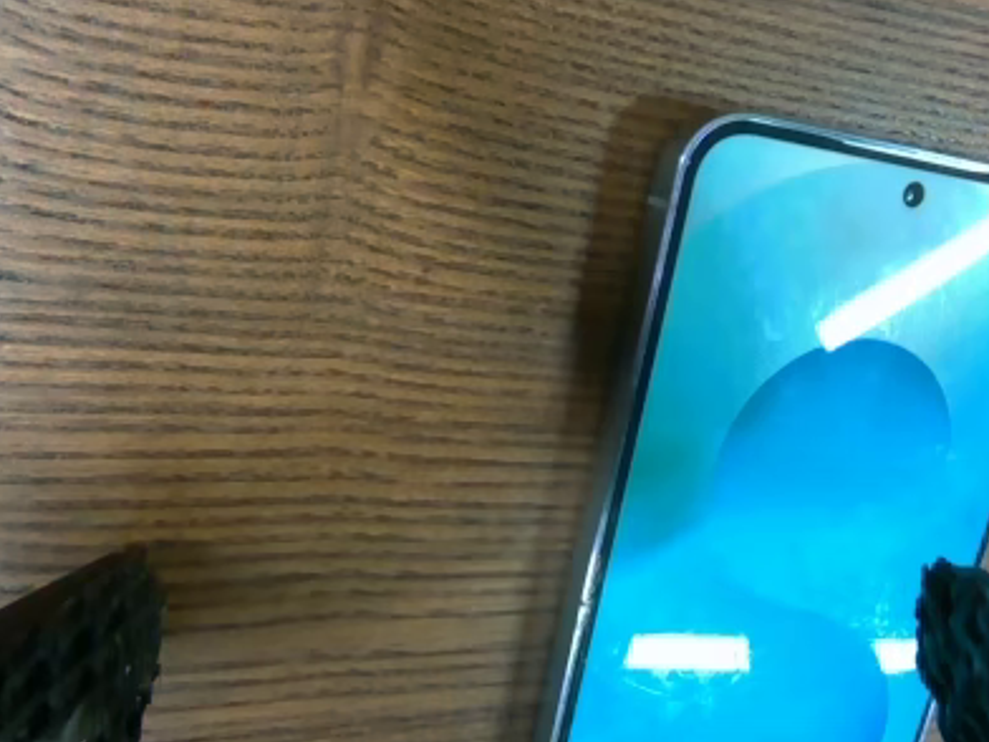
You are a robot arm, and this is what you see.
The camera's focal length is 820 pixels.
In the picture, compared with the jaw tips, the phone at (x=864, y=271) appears higher.
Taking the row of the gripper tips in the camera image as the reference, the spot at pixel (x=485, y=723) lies below it.
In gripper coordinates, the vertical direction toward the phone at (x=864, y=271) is up.
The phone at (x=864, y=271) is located 6.0 centimeters from the end effector's fingertips.
